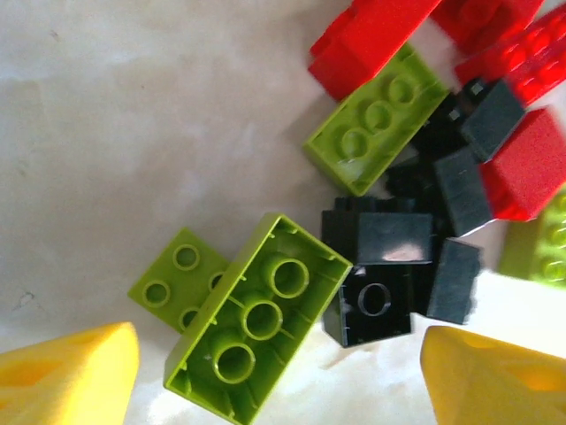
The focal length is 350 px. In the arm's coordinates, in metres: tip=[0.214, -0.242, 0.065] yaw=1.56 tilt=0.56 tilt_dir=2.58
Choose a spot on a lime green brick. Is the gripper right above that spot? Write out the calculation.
Lime green brick: pixel (228, 359)
Spot straight below the gripper: (259, 320)
Error right in the picture ≈ -0.010 m
Error up in the picture ≈ -0.014 m
Picture right, in the arm's axes = (cos(yaw), sin(yaw)) = (cos(1.56), sin(1.56)) = (0.011, 1.000)
Picture up, in the arm's axes = (-sin(yaw), cos(yaw)) = (-1.000, 0.011)
Move = error right × picture right + error up × picture up = -0.010 × (0.011, 1.000) + (-0.014) × (-1.000, 0.011) = (0.014, -0.010) m
New position = tip + move = (0.214, -0.242) + (0.014, -0.010) = (0.228, -0.252) m
Length of the move = √(0.014² + (-0.010)²) = 0.017 m
Lined up (within 0.02 m)? 0.017 < 0.02, so yes
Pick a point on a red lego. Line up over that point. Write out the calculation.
Red lego: pixel (525, 174)
Spot straight below the gripper: (259, 320)
Error right in the picture ≈ 0.109 m
Error up in the picture ≈ 0.052 m
Picture right, in the arm's axes = (cos(yaw), sin(yaw)) = (cos(1.56), sin(1.56)) = (0.011, 1.000)
Picture up, in the arm's axes = (-sin(yaw), cos(yaw)) = (-1.000, 0.011)
Move = error right × picture right + error up × picture up = 0.109 × (0.011, 1.000) + 0.052 × (-1.000, 0.011) = (-0.051, 0.110) m
New position = tip + move = (0.214, -0.242) + (-0.051, 0.110) = (0.163, -0.132) m
Length of the move = √((-0.051)² + 0.110²) = 0.121 m
Already lined up (within 0.02 m)? 0.121 ≥ 0.02, so no
